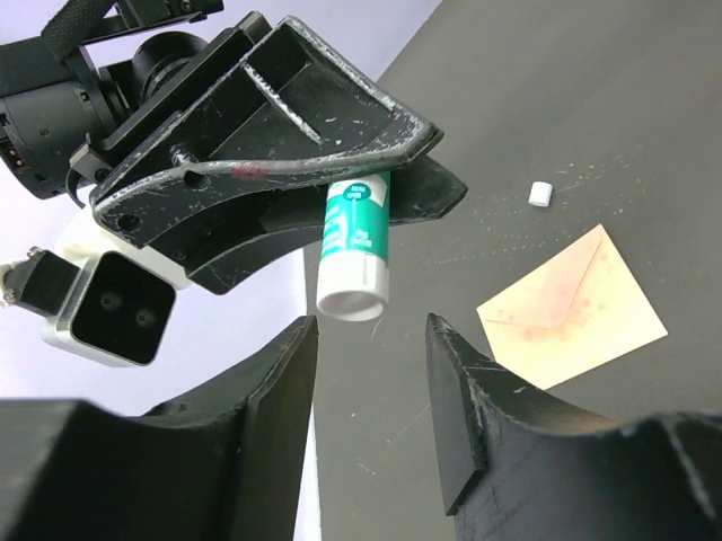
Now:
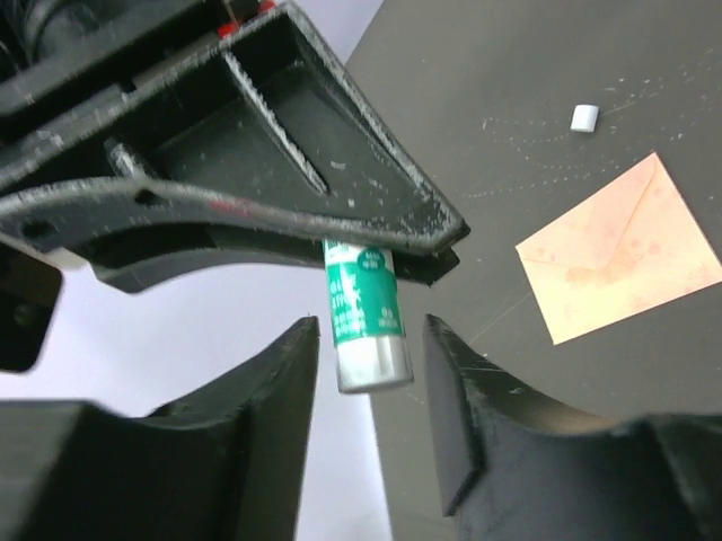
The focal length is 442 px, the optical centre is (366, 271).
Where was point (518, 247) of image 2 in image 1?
[479, 309]
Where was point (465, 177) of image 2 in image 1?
[431, 245]
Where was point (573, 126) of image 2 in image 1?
[531, 200]
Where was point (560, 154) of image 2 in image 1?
[519, 226]
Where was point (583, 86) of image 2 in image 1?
[540, 168]
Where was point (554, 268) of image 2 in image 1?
[512, 328]
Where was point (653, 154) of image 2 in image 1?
[599, 226]
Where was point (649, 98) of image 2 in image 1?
[594, 180]
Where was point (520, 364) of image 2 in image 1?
hidden
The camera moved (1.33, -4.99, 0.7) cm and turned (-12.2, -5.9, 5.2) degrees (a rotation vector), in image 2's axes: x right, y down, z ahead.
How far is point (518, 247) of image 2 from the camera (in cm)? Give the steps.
In image 1: (479, 309)
Lens distortion: small
Without the rotation = (479, 309) rotated by (12.2, 5.9, -5.2) degrees = (529, 201)
Disparity in y = 201 - 247 = -46 px
Pixels from centre = 201 - 271 = -70 px
Depth = (focal length * move down - pixels from centre * move ahead) / disparity = (442 * (-4.99) - (-70) * 0.7) / (-46) = (-2205.58 - (-49)) / (-46) = -2156.58 / (-46) = 46.9 cm
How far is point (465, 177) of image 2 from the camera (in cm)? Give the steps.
In image 1: (431, 245)
Lens distortion: small
Without the rotation = (431, 245) rotated by (12.2, 5.9, -5.2) degrees = (475, 138)
Disparity in y = 138 - 177 = -39 px
Pixels from centre = 138 - 271 = -133 px
Depth = (focal length * move down - pixels from centre * move ahead) / disparity = (442 * (-4.99) - (-133) * 0.7) / (-39) = (-2205.58 - (-93.1)) / (-39) = -2112.48 / (-39) = 54.2 cm
